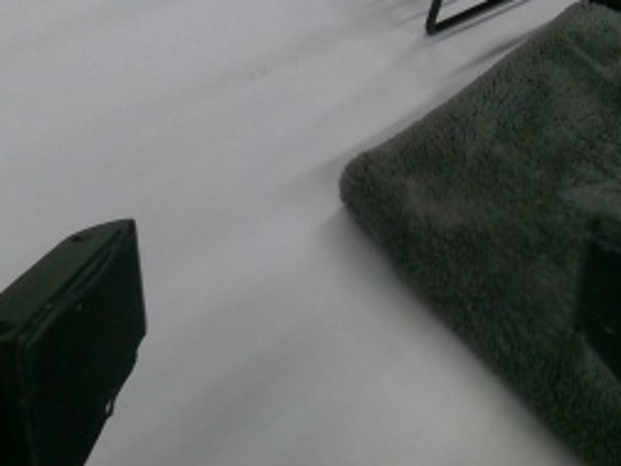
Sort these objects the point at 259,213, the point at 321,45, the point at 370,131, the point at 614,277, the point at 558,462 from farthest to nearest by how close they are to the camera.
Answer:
the point at 321,45 → the point at 370,131 → the point at 259,213 → the point at 558,462 → the point at 614,277

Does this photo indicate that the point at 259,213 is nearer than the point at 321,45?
Yes

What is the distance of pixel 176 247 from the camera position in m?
0.178

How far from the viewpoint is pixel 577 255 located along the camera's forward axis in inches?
6.55

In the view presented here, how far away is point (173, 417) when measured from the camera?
150 mm

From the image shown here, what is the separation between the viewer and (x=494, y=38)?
25.6cm

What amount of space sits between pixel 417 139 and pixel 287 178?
4.9 cm

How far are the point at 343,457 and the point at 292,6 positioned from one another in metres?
0.199

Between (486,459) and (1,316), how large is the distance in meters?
0.135

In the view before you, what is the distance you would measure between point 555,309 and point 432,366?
1.57 inches

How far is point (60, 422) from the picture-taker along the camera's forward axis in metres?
0.070

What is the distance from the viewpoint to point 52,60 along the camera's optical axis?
21.6 centimetres

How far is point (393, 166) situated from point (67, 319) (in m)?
0.123

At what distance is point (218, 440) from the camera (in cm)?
14.9

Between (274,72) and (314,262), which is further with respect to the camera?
(274,72)

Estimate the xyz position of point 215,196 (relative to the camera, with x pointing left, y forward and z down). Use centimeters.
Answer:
(3.4, 19.1, -1.3)

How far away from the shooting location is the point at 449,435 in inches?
6.14

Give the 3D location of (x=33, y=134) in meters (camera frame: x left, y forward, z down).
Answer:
(0.103, 0.196, -0.037)

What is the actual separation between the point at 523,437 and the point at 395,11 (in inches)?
7.76

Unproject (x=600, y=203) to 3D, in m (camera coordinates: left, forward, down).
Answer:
(-0.096, 0.177, -0.010)

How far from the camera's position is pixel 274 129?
8.27 inches

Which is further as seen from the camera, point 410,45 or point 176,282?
point 410,45

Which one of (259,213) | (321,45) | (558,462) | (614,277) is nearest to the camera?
(614,277)
